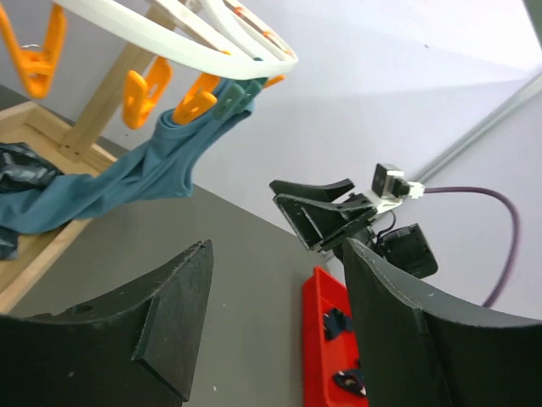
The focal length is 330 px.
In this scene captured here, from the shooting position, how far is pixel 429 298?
0.267ft

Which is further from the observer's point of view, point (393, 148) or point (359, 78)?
point (393, 148)

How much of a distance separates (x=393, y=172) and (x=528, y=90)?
92.5 centimetres

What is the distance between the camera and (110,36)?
28.10 inches

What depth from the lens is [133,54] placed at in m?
0.595

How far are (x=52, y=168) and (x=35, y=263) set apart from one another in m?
0.192

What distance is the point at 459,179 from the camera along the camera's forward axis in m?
1.069

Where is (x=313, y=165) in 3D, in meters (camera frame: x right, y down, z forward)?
(0.121, -0.121, 1.047)

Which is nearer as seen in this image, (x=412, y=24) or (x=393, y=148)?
(x=412, y=24)

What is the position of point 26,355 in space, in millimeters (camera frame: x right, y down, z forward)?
(-35, 21, 46)

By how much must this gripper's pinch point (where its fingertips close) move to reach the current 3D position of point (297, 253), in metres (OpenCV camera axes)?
(0.077, 0.151, 1.005)

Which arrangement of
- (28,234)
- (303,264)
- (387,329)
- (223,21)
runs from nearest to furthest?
(387,329)
(223,21)
(28,234)
(303,264)

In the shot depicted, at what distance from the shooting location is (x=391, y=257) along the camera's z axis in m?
0.445

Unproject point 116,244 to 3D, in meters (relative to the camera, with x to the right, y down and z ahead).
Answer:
(-0.314, 0.080, 0.650)

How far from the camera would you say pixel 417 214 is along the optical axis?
1121 millimetres

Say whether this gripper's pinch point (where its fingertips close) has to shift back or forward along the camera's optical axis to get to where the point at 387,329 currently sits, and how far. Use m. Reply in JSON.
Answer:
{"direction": "back", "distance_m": 0.061}

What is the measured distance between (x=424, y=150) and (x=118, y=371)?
3.883 feet

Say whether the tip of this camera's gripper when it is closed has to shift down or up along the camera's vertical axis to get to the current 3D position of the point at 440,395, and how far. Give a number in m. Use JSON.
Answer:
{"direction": "down", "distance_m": 0.018}

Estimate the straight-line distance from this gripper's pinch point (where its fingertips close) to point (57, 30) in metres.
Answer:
0.176

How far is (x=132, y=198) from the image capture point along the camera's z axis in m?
0.575

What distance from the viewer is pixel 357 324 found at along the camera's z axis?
4.78 inches

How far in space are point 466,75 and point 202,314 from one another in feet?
3.592

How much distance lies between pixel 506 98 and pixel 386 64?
18.22 inches

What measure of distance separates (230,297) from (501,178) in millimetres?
852

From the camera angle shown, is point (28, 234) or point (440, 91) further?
point (440, 91)

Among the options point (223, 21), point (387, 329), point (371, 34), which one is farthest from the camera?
point (371, 34)

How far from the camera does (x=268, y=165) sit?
101.3 cm
